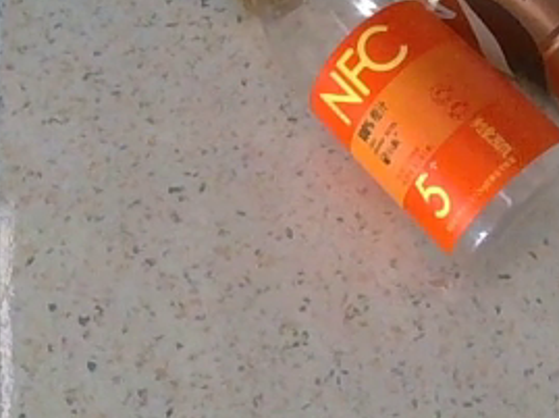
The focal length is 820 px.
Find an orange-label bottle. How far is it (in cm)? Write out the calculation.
Pixel: (433, 121)
Edge pixels: (348, 35), (501, 188)
Size in the image = sqrt((501 - 348)^2 + (188 - 35)^2) = 216 px
Real size: about 7.4 cm
Depth = focal length * real size / size in the image = 820 * 7.4 / 216 = 28.1 cm
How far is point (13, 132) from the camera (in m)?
0.32
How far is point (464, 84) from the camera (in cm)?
26.9
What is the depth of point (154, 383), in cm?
28.2
